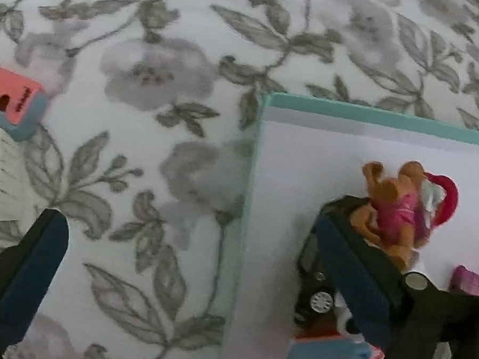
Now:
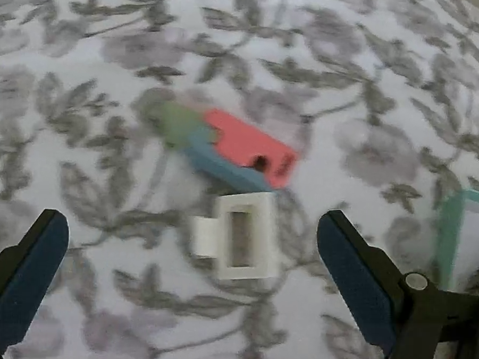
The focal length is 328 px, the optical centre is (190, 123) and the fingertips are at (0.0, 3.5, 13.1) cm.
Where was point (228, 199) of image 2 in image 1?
out of view
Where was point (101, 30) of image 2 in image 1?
out of view
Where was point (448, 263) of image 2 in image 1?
[249, 196]
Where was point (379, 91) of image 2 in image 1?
[163, 5]
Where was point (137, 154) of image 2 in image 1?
out of view
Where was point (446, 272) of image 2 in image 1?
[246, 209]
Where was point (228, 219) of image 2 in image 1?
out of view
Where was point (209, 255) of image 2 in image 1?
out of view
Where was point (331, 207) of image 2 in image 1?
[89, 139]
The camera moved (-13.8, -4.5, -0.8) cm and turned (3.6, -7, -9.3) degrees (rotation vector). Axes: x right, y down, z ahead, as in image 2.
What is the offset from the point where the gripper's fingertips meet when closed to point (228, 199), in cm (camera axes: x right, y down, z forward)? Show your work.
In image 1: out of view, so can't triangulate
Depth by eye: about 19.3 cm
Right of the camera = (x - centre x) * depth / focal length = (228 - 190) * 19.3 / 328 = 2.2 cm
Down from the camera = (y - centre y) * depth / focal length = (199 - 123) * 19.3 / 328 = 4.5 cm
From the fingertips = (right, down, depth) - fingertips = (2.2, 4.5, 19.3) - (0.0, 3.5, 13.1) = (2.2, 1.0, 6.2) cm
Would the fingertips close on that exact spot? no
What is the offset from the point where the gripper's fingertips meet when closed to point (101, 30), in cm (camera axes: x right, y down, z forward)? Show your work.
In image 1: out of view, so can't triangulate
Depth by eye: about 29.3 cm
Right of the camera: about -8.4 cm
Down from the camera: about -8.8 cm
From the fingertips = (right, down, depth) - fingertips = (-8.4, -8.8, 29.3) - (0.0, 3.5, 13.1) = (-8.4, -12.3, 16.2) cm
Would the fingertips close on that exact spot? no
